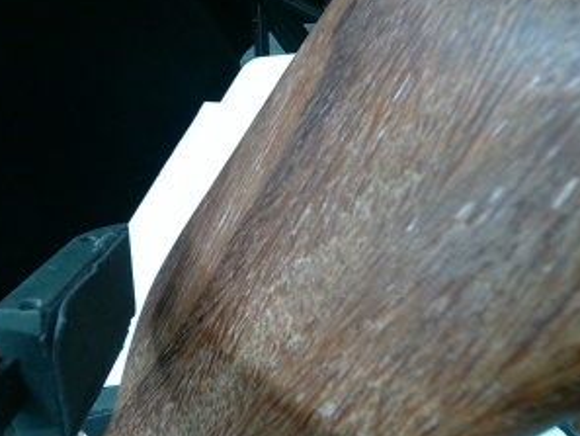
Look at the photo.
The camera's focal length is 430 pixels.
Q1. How much distance separates the camera from the point at (245,110)?
A1. 509mm

Q2. Checking: how far is the point at (405,110) from my camera right now?
A2. 62mm

Q3. Quick one: depth of the point at (81,16)?
A3. 1060mm

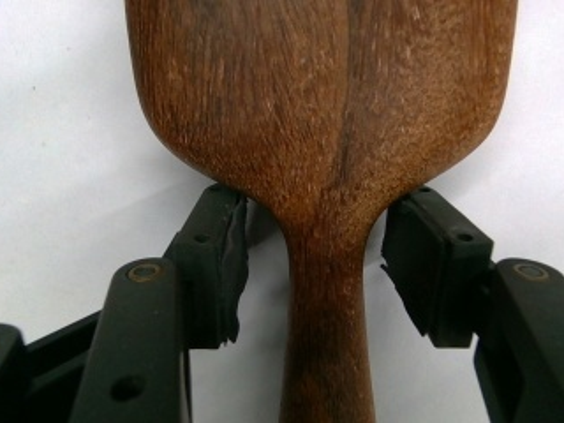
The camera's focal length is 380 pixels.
Q4. How much distance separates the camera from the point at (55,237)?
A4. 112mm

Q5. Checking: how far is the point at (9,182) from my camera right now?
A5. 111mm

Q6. Quick one: depth of the point at (351,307)?
A6. 79mm

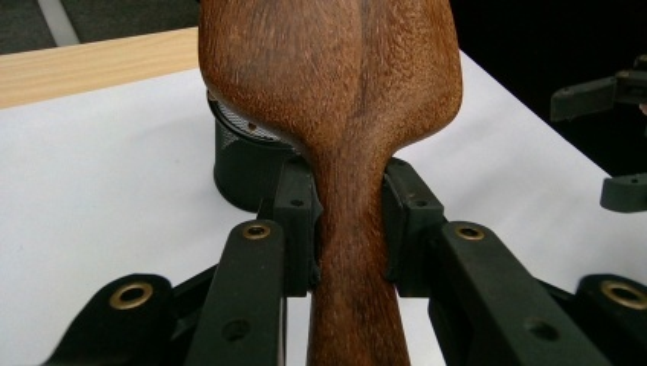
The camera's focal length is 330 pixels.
Q7. How much distance separates the camera from the point at (582,293)?
A7. 63mm

Q8. Checking: how far is the point at (400,185) from my camera right now?
A8. 92mm

Q9. Quick one: depth of the point at (240,37)?
A9. 97mm

